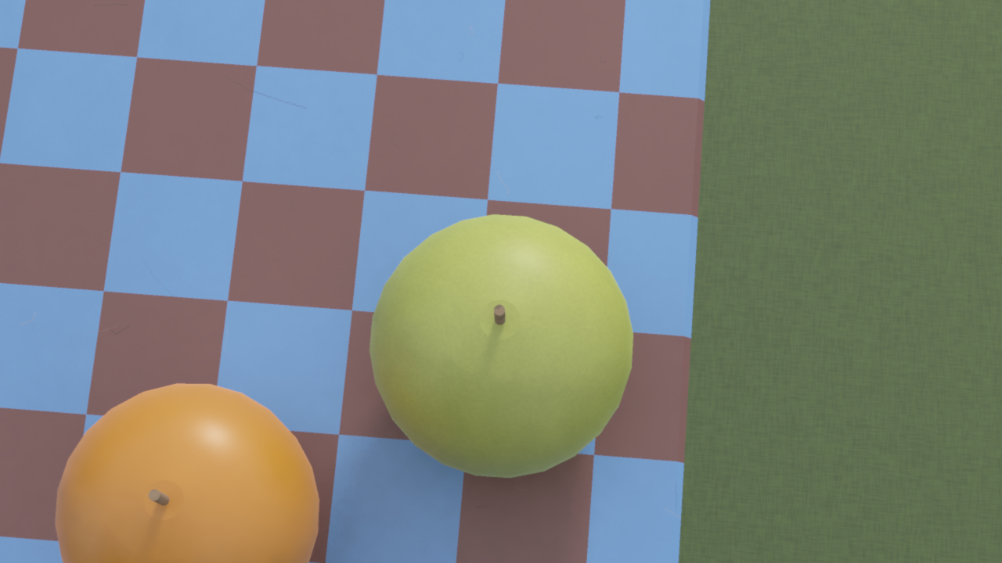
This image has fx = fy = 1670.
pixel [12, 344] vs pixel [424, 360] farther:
Pixel [12, 344].
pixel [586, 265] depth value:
16 inches.
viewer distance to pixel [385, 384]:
16 inches.
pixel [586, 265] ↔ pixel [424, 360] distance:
2 inches.
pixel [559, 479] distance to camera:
17 inches.
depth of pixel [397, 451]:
17 inches.
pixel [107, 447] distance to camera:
15 inches.
